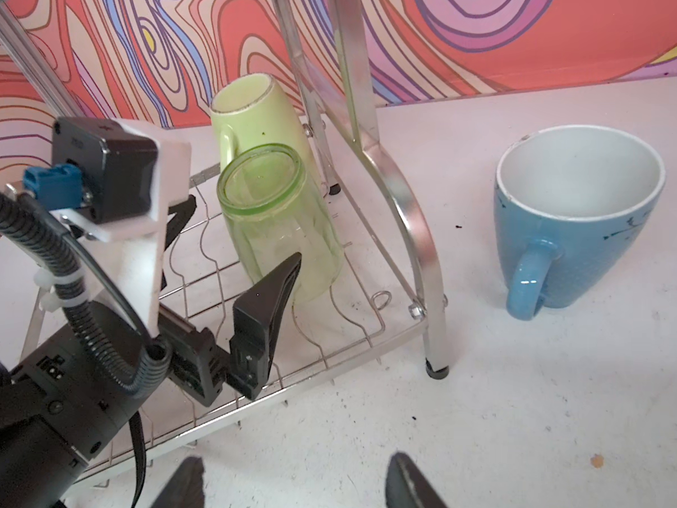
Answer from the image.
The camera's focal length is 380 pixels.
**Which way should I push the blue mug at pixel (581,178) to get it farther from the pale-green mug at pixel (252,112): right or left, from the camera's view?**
Right

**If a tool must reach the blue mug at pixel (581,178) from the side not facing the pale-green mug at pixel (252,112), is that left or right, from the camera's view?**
Right

